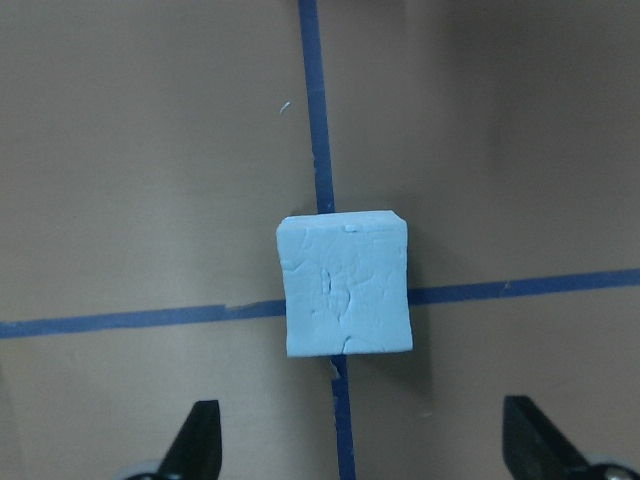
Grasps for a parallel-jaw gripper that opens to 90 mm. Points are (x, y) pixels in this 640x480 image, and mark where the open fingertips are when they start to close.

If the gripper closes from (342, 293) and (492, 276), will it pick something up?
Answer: No

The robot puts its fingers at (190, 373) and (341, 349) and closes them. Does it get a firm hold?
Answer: No

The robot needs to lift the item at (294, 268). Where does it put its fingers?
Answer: [[269, 280], [419, 271]]

